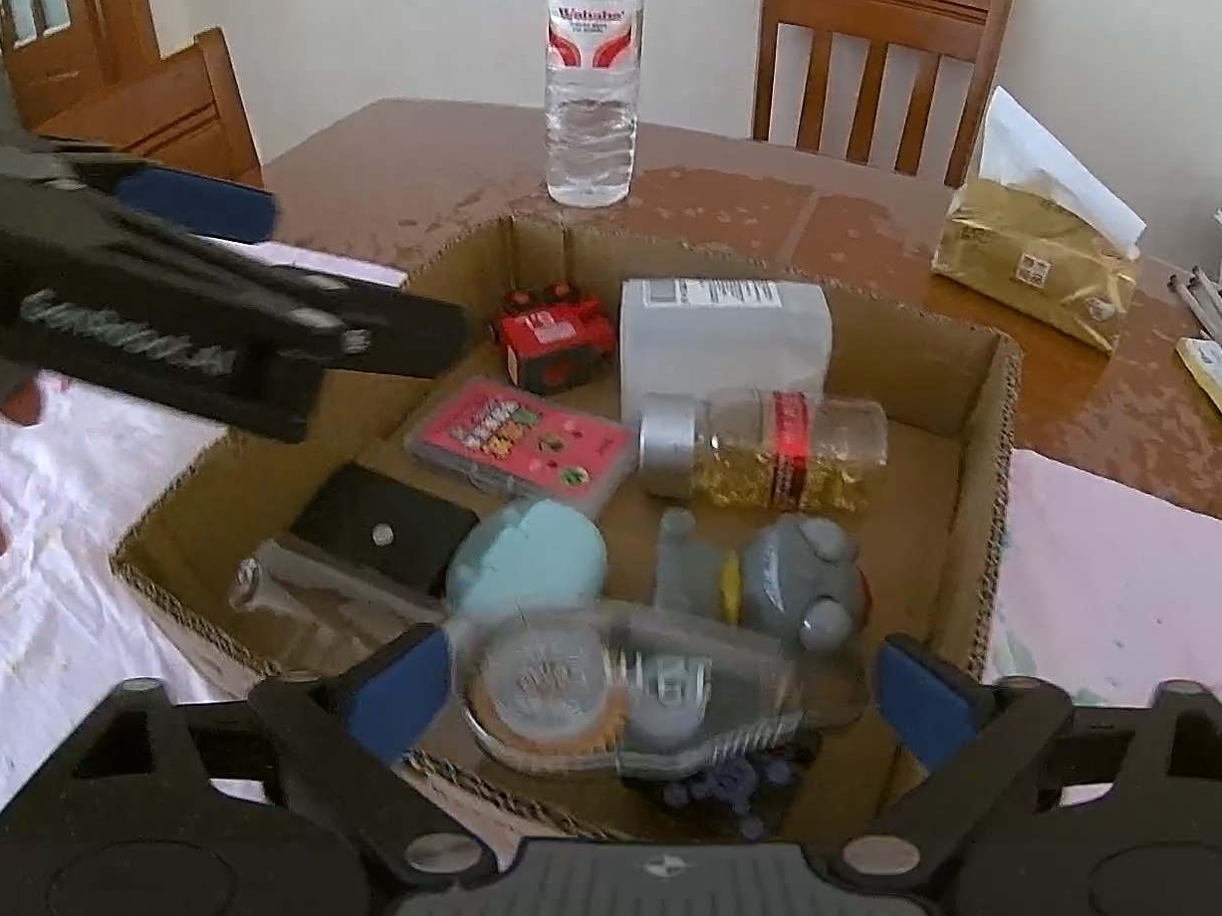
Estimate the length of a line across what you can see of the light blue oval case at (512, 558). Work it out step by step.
True size ≈ 5.5 cm
Edges: (447, 571), (604, 541)
Size in pixels = sqrt((604 - 447)^2 + (571 - 541)^2) = 160 px
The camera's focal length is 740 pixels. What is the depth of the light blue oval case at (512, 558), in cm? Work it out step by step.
Depth = focal length * true size / size in pixels = 740 * 5.5 / 160 = 25.4 cm
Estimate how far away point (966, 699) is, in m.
0.102
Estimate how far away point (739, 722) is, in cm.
12.9
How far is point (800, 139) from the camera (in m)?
1.108
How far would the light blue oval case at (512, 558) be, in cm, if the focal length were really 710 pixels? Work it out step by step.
Depth = focal length * true size / size in pixels = 710 * 5.5 / 160 = 24.4 cm
